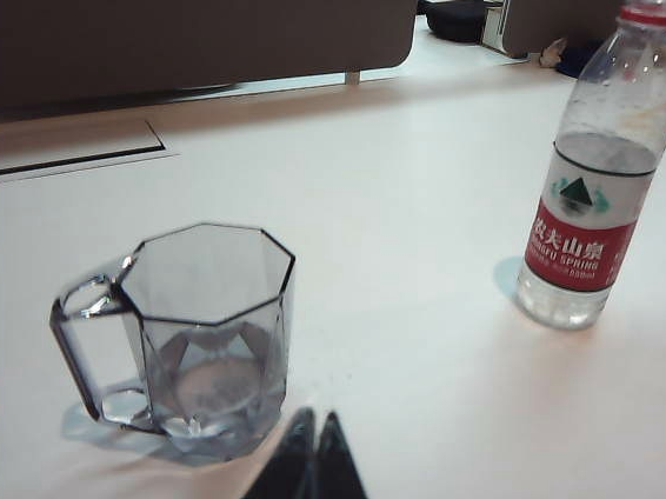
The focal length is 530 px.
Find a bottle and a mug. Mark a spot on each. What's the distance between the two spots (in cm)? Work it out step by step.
Bottle: pixel (611, 140), depth ≈ 31.7 cm
Mug: pixel (200, 298), depth ≈ 30.1 cm
Gap in the image plane ≈ 25.4 cm
Depth gap = 31.7 − 30.1 = 1.6 cm
Total distance = √(gap in the image plane² + depth gap²) = √(25.4² + 1.6²) = 25.5 cm
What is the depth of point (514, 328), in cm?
38.6
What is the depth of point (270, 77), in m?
0.75
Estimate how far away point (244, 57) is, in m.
0.72
